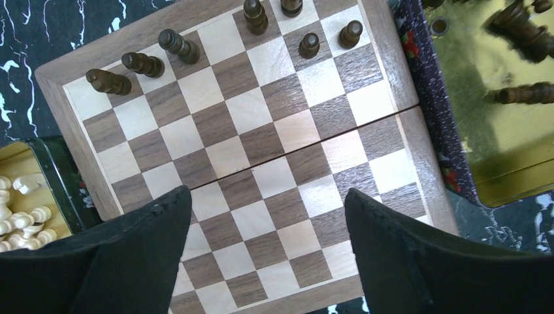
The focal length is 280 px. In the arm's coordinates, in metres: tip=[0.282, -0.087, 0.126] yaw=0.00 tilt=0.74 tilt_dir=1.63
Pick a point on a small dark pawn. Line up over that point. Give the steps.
Small dark pawn: pixel (308, 48)
Where the gripper would land: (275, 166)
Error right in the image ≈ 0.025 m
Error up in the image ≈ 0.088 m
Image right, in the arm's axes = (cos(yaw), sin(yaw)) = (cos(0.00), sin(0.00)) = (1.000, 0.000)
Image up, in the arm's axes = (-sin(yaw), cos(yaw)) = (0.000, 1.000)
Move = error right × image right + error up × image up = 0.025 × (1.000, 0.000) + 0.088 × (0.000, 1.000) = (0.025, 0.088) m
Goal = tip + move = (0.282, -0.087) + (0.025, 0.088) = (0.307, 0.001) m
Length of the move = √(0.025² + 0.088²) = 0.091 m
Lined up before the move (within 0.02 m)? 0.091 ≥ 0.02, so no
